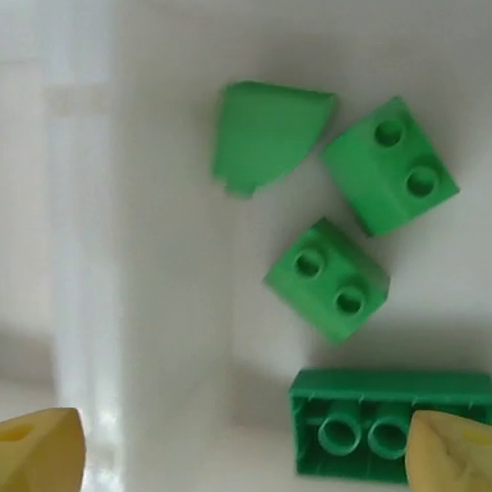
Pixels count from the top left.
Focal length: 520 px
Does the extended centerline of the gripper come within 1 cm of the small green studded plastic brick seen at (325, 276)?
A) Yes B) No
B
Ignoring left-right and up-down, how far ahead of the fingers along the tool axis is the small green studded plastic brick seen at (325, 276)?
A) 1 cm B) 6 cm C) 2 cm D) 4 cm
B
